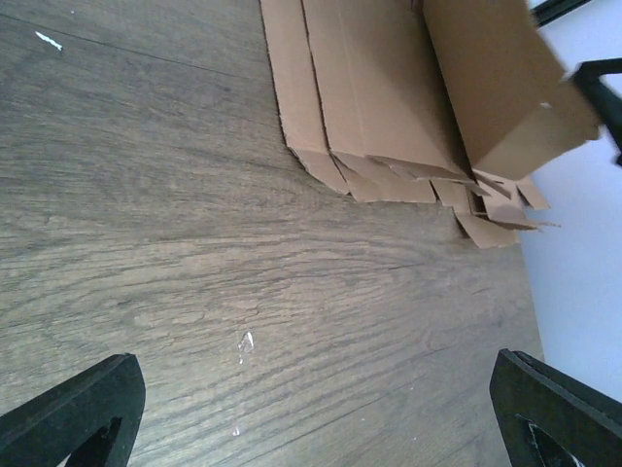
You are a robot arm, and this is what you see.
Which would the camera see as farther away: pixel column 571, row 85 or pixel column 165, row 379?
That's pixel column 571, row 85.
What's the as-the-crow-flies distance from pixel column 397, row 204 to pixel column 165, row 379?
approx 31.7 centimetres
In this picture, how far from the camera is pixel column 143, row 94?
I'd say 26.5 centimetres.
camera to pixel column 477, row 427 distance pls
About 48.0 centimetres from the camera.
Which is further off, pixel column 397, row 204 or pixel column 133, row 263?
Pixel column 397, row 204.
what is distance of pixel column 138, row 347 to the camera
The camera is 23.1 centimetres from pixel column 138, row 347.
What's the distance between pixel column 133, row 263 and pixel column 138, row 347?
5.2 centimetres
